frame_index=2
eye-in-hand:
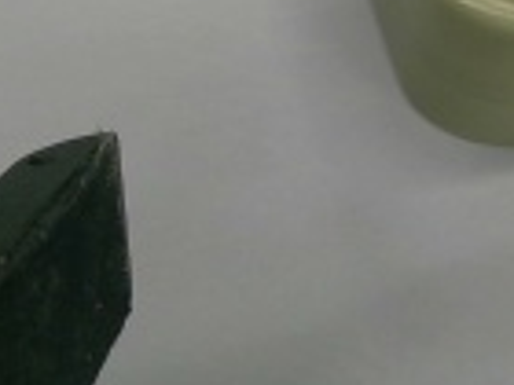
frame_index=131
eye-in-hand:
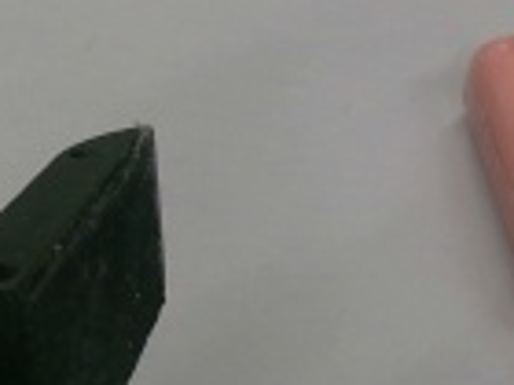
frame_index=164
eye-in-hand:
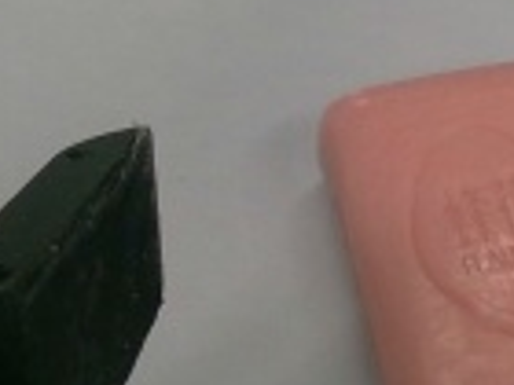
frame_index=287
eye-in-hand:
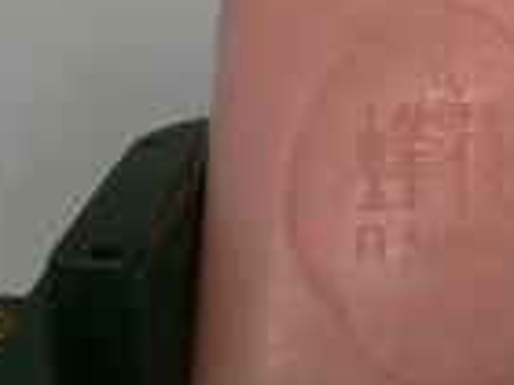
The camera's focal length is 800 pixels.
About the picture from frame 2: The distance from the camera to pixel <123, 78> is 6.8 inches.
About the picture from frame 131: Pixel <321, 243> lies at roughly 7.9 inches from the camera.
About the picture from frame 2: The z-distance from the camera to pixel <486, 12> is 5.4 inches.
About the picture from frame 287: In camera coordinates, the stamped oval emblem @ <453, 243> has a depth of 3.0 inches.
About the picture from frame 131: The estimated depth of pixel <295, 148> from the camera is 8.5 inches.
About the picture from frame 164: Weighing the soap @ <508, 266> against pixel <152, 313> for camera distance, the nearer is pixel <152, 313>.
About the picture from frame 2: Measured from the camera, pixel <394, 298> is 5.6 inches away.
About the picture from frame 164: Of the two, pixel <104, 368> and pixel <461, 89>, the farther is pixel <461, 89>.
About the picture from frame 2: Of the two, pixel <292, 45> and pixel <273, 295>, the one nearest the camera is pixel <273, 295>.
